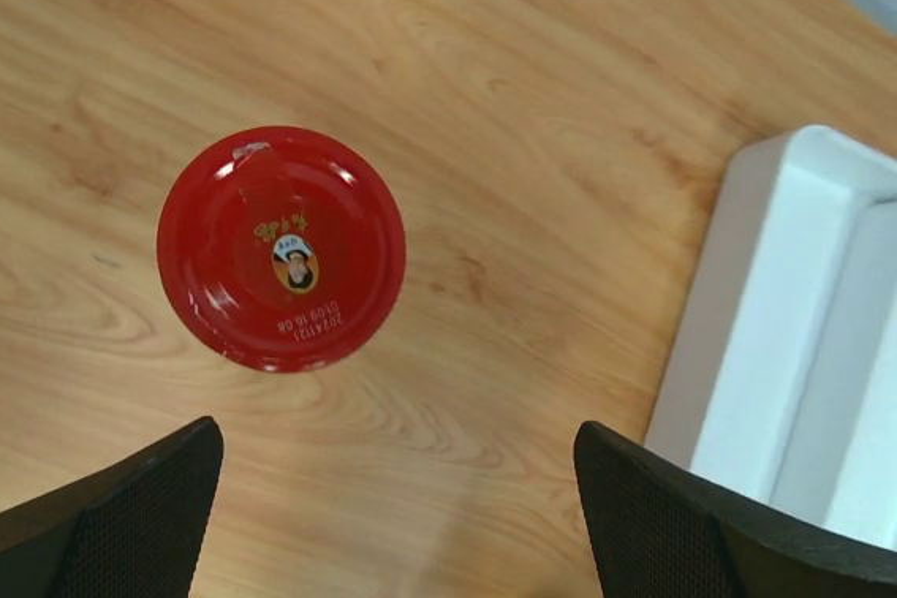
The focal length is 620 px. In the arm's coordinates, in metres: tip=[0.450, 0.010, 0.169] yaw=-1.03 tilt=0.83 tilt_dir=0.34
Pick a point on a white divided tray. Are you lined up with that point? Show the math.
White divided tray: at (775, 407)
Spot straight below the gripper: (331, 372)
Offset right in the picture ~ 0.258 m
Offset up in the picture ~ -0.023 m
Picture right, in the arm's axes = (cos(yaw), sin(yaw)) = (cos(-1.03), sin(-1.03)) = (0.515, -0.857)
Picture up, in the arm's axes = (-sin(yaw), cos(yaw)) = (0.857, 0.515)
Move = offset right * picture right + offset up * picture up = 0.258 * (0.515, -0.857) + (-0.023) * (0.857, 0.515) = (0.113, -0.233) m
Goal = tip + move = (0.450, 0.010) + (0.113, -0.233) = (0.563, -0.223) m
Distance to move = sqrt(0.113**2 + (-0.233)**2) = 0.259 m
Lined up (within 0.02 m)? 0.259 >= 0.02, so no
